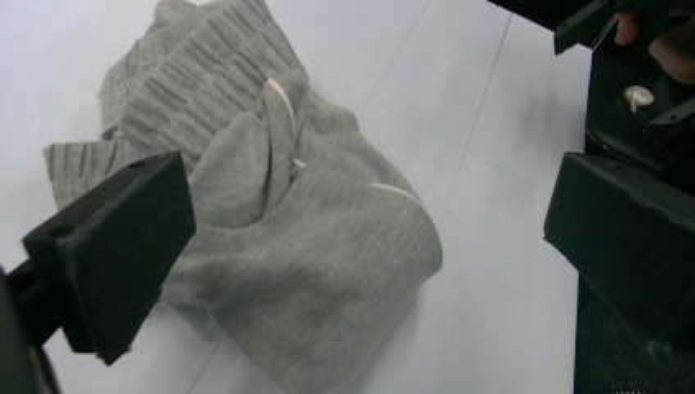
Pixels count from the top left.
Operator: What distance is the surface at (595, 96) from the camera at?
A. 153.0 cm
B. 80.9 cm
Robot: B
Operator: What distance separates the garment near (287, 204) from the camera?
A. 10.6 cm
B. 14.9 cm
Robot: B
Operator: How far off is the surface at (128, 155) from whoever took this picture?
A. 17.3 cm
B. 10.4 cm
Robot: A
Operator: How far does the garment near (287, 204) sit from the surface at (595, 96)?
A. 91.9 cm
B. 147.7 cm
C. 57.2 cm
Robot: A
Operator: distance from camera to the surface at (179, 335)?
A. 68.5 cm
B. 35.4 cm
C. 18.3 cm
D. 132.6 cm
Robot: C
Operator: How much is the distance from the surface at (564, 327) to the surface at (128, 155)?
A. 28.2 cm
B. 49.6 cm
Robot: A
